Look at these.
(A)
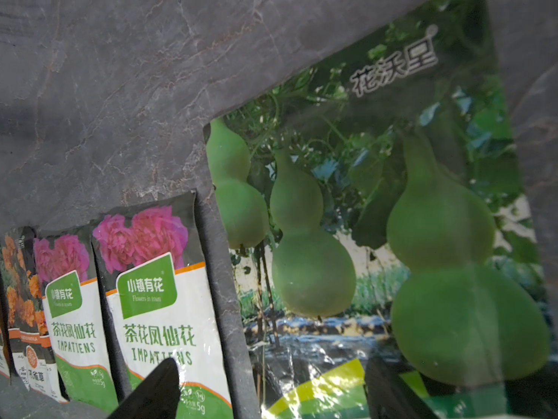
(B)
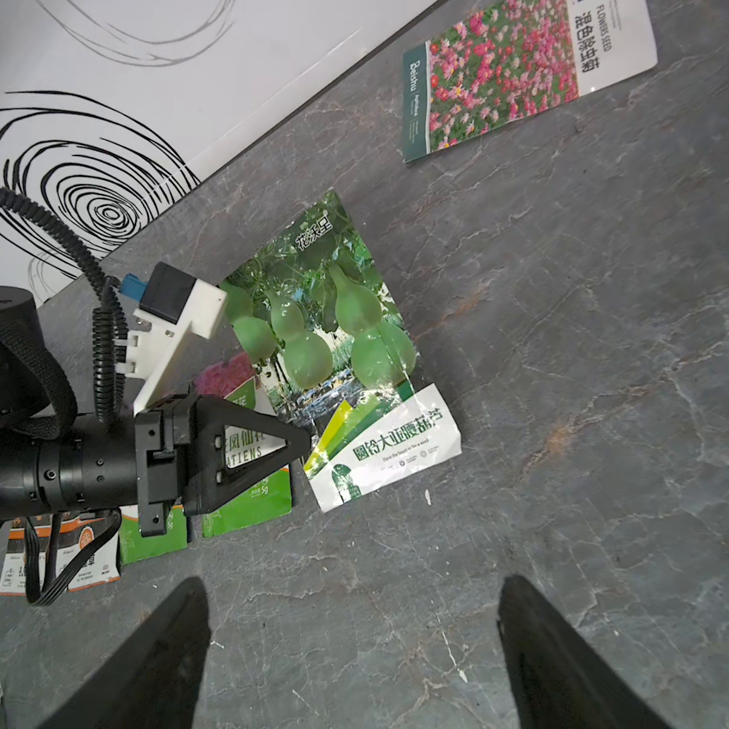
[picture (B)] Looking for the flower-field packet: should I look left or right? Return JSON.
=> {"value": "right"}
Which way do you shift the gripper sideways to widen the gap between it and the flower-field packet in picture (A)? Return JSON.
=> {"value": "right"}
